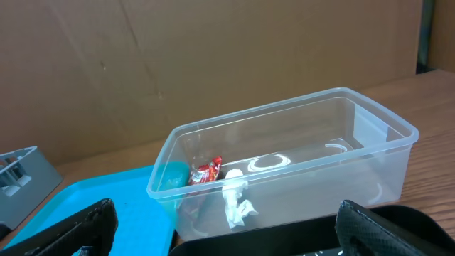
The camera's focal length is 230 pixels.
The forward offset of the white tissue from the gripper's fingertips along the gripper's pointing direction is 146 mm.
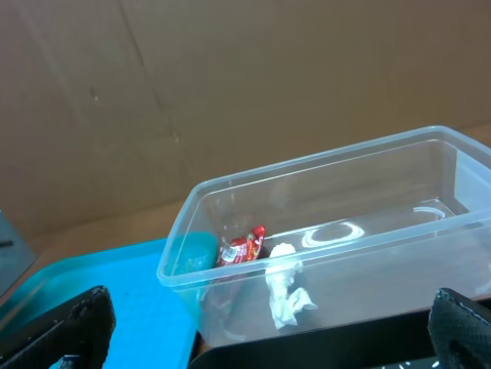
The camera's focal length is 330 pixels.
The forward offset of the white tissue from the gripper's fingertips along the gripper's pointing direction is 147 mm.
